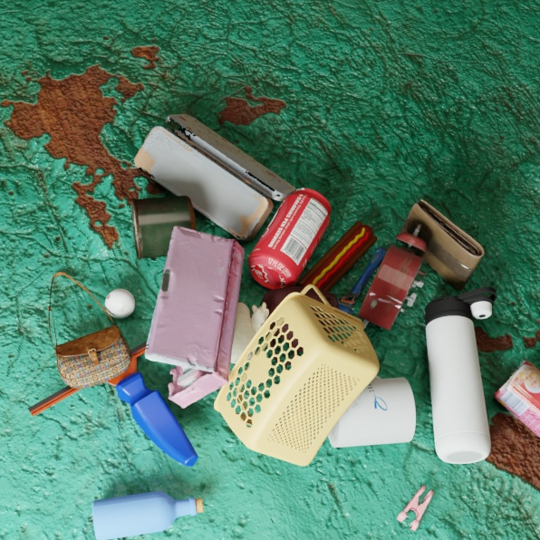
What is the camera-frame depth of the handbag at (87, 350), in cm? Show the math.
Opposite edges: (62, 271), (85, 388)
Real span across the view ≈ 15.7 cm
Apparent span = sqrt((85 - 62)^2 + (388 - 271)^2) = 119 px
Focal length ≈ 830 px
Distance = focal length * real span / apparent span = 830 * 15.7 / 119 = 109.5 cm
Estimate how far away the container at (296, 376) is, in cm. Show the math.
Opposite edges: (346, 313), (244, 446)
Real span across the view ≈ 20.5 cm
Apparent span = sqrt((346 - 244)^2 + (446 - 313)^2) = 168 px
Distance = focal length * real span / apparent span = 830 * 20.5 / 168 = 101.3 cm
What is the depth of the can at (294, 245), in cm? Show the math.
Opposite edges: (320, 193), (261, 286)
Real span across the view ≈ 15.5 cm
Apparent span = sqrt((320 - 261)^2 + (286 - 193)^2) = 110 px
Distance = focal length * real span / apparent span = 830 * 15.5 / 110 = 117.0 cm
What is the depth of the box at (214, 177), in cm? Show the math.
Opposite edges: (148, 133), (267, 217)
Real span across the view ≈ 21.6 cm
Apparent span = sqrt((267 - 148)^2 + (217 - 133)^2) = 146 px
Distance = focal length * real span / apparent span = 830 * 21.6 / 146 = 122.8 cm
